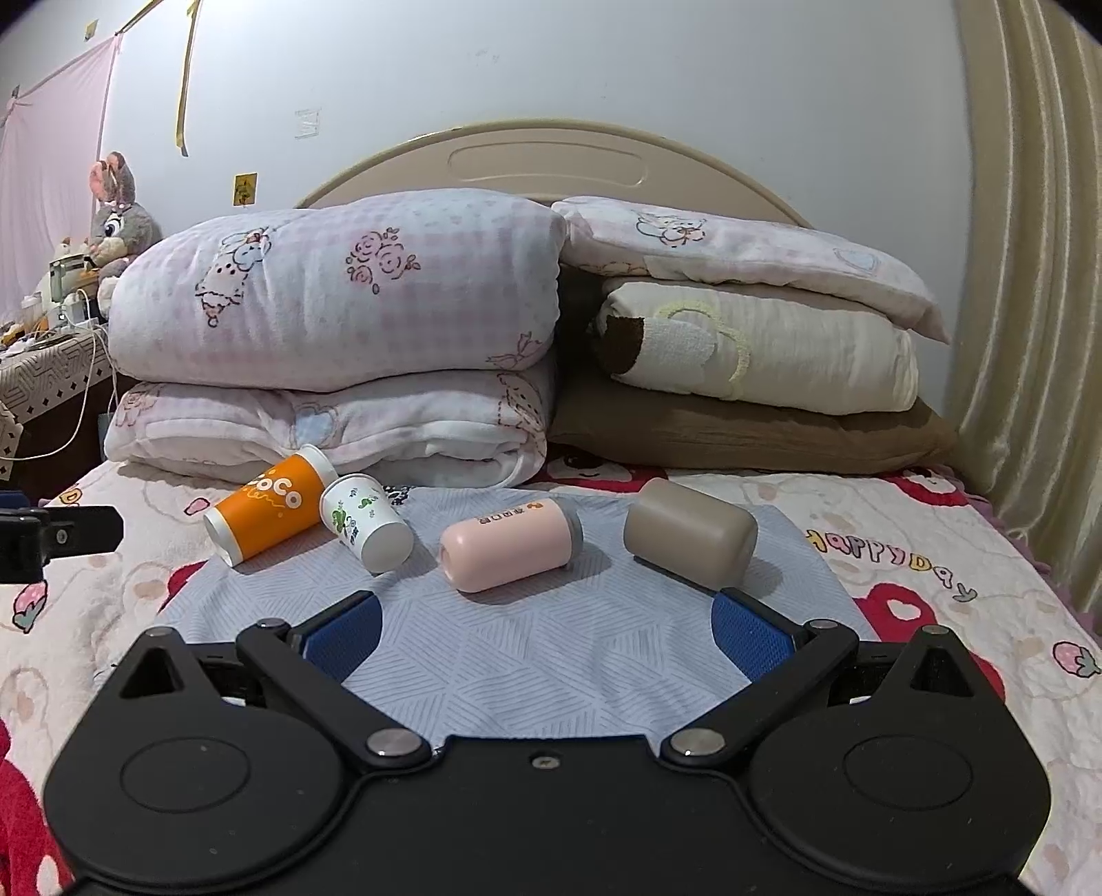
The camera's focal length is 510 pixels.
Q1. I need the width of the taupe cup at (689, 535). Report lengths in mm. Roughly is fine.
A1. 77 mm

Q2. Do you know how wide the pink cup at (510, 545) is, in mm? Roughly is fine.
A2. 59 mm

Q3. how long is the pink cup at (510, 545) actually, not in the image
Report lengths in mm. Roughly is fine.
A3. 122 mm

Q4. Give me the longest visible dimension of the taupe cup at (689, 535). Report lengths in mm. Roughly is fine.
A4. 115 mm

